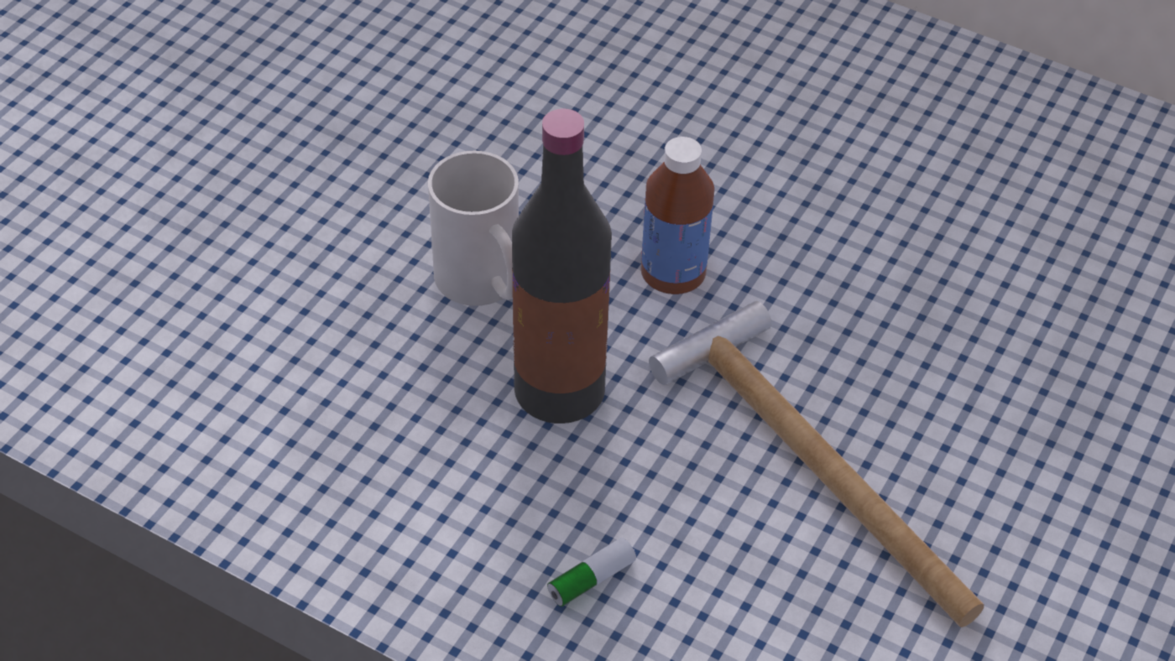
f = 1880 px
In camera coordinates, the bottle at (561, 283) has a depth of 4.6 ft.
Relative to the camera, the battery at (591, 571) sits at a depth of 4.7 ft.
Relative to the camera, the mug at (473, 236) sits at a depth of 5.1 ft.
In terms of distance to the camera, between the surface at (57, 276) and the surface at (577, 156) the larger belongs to the surface at (57, 276).
